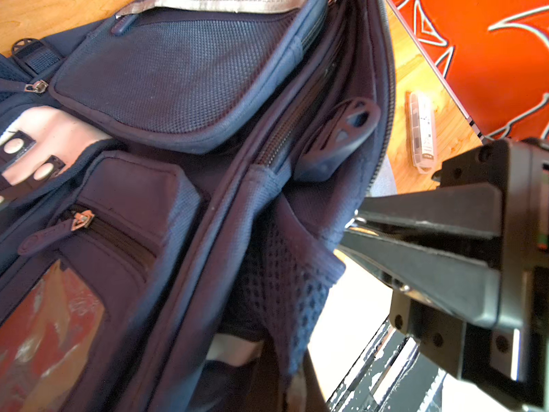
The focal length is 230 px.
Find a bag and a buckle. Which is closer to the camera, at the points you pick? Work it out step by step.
Bag: at (218, 107), depth ≈ 11.3 cm
Buckle: at (35, 55), depth ≈ 22.4 cm
Comparison: 11.3 < 22.4
Answer: bag
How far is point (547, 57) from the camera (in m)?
0.402
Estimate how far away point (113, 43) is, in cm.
20.7
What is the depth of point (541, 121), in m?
0.457
